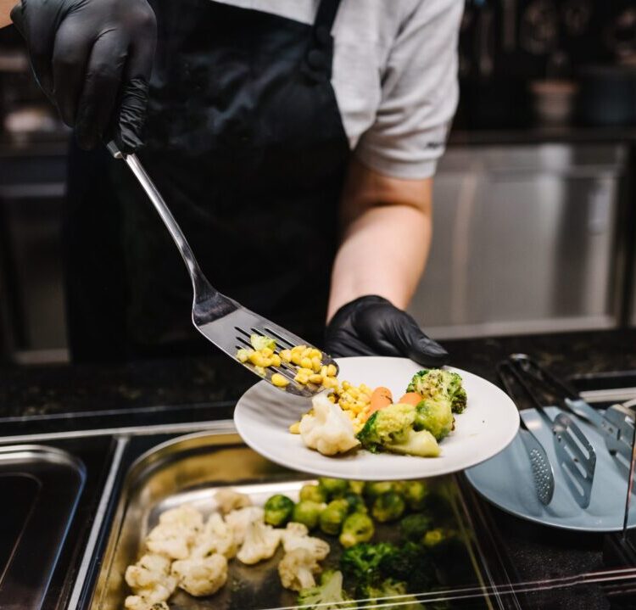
Taking the cooked vegetable pile located at [385, 416] and the white ceramic plate located at [359, 463] at their real sizes, the bigger is the white ceramic plate.
A grasp on the cauliflower floret located at [327, 428] requires a jaw opening of about 0.053 meters.
The estimated distance from the broccoli floret located at [397, 433] to the cauliflower floret located at [327, 428] is 0.063 meters.
The actual length of the broccoli floret located at [397, 433] is close to 0.066 meters.
The span of the broccoli floret located at [397, 433] from edge to edge is 0.042 meters.
